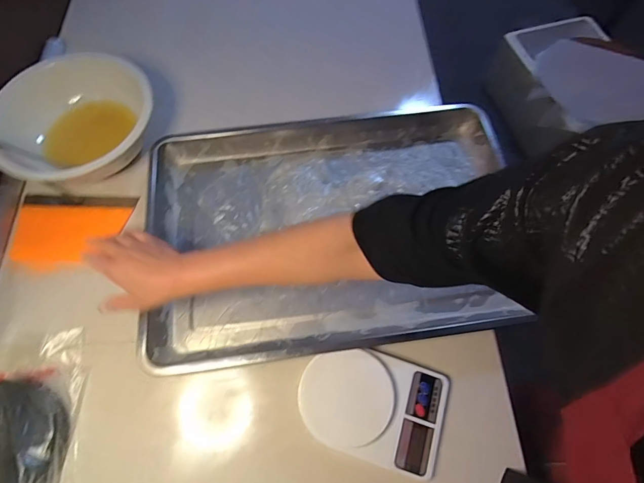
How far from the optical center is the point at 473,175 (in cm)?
63.3

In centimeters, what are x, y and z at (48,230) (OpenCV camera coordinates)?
(-45.4, -1.8, 57.4)

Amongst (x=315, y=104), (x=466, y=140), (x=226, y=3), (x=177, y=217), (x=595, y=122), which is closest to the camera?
(x=177, y=217)

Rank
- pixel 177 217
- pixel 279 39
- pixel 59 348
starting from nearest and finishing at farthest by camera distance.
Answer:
pixel 59 348
pixel 177 217
pixel 279 39

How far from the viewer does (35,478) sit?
428 millimetres

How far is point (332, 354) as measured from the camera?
47.3 centimetres

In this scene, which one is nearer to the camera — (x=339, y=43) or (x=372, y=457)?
(x=372, y=457)

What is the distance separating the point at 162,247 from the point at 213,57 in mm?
720

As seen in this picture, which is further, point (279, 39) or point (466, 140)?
point (279, 39)

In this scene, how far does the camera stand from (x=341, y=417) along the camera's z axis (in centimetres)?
45.8

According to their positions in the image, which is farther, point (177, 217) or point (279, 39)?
point (279, 39)

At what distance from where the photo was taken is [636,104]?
143.8 cm

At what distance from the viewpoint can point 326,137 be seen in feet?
2.154

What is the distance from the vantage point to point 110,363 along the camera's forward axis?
0.510 meters

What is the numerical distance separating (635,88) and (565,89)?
0.808ft

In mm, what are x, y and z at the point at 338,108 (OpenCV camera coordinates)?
(55, -444, 1155)

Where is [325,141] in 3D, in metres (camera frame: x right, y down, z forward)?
(0.006, -0.191, 0.658)

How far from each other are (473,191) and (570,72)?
178.0cm

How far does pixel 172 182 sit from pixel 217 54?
52.8 cm

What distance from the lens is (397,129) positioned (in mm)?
670

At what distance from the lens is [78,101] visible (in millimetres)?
613

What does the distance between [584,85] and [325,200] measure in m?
1.596

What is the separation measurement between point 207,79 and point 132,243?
0.696 meters
